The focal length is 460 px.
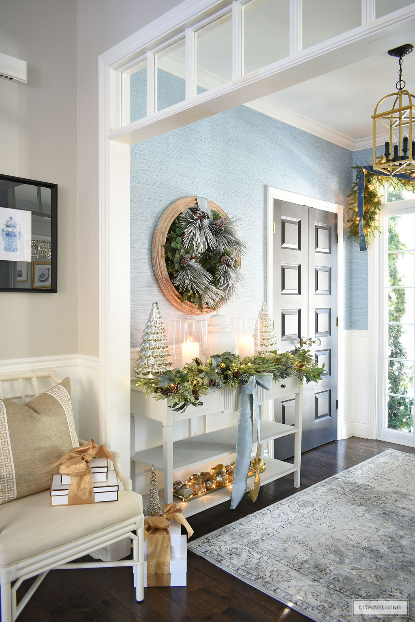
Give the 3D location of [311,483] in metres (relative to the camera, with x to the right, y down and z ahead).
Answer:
(0.75, 1.25, 3.36)

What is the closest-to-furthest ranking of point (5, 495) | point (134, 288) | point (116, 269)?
point (5, 495) < point (116, 269) < point (134, 288)

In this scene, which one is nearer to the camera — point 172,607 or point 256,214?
point 172,607

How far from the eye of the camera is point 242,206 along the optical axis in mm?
3533

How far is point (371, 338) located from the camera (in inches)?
181

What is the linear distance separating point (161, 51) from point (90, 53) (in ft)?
1.96

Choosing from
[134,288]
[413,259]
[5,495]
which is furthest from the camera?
[413,259]

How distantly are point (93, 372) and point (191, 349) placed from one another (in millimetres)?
615

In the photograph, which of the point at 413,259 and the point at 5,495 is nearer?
the point at 5,495

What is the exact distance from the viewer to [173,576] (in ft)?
6.83

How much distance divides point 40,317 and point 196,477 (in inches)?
54.7

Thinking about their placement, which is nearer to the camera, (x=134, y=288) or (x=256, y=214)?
(x=134, y=288)

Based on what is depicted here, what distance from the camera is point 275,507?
2.90 metres

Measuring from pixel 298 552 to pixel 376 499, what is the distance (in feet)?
3.12

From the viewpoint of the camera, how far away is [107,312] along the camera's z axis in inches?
91.6

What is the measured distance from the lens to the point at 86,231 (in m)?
2.46

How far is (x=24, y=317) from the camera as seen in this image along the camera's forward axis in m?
2.32

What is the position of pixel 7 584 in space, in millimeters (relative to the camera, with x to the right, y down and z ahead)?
(-665, 907, 1536)

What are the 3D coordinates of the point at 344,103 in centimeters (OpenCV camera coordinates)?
(111, -168, 376)

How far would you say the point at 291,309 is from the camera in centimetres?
399

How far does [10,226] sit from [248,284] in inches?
73.7

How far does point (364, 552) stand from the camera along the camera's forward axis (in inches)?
93.7

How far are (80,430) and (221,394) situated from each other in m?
0.81
